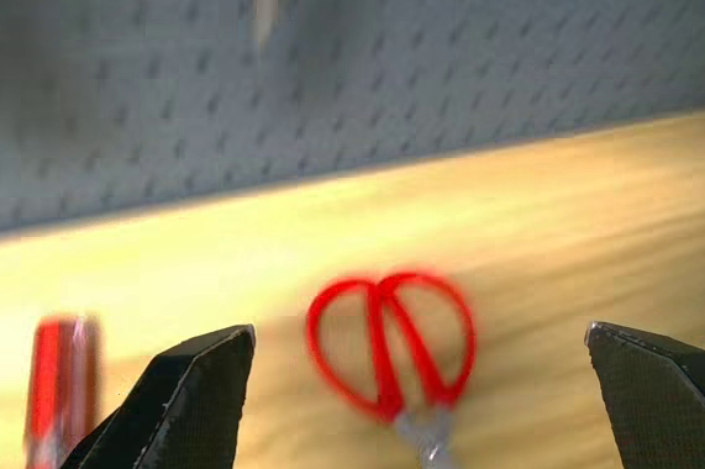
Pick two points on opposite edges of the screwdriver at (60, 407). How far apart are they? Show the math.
Real size ≈ 3.1 cm
Endpoints: (28, 405), (97, 410)
Size in pixels = √((97 − 28)² + (410 − 405)²) = 69 px
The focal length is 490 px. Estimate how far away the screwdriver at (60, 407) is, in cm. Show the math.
Depth = focal length × real size / size in pixels = 490 × 3.1 / 69 = 22.0 cm
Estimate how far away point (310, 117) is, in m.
0.316
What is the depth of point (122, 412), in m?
0.067
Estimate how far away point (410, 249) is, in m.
0.298
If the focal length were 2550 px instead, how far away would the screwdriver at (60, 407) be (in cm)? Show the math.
Depth = focal length × real size / size in pixels = 2550 × 3.1 / 69 = 114.6 cm
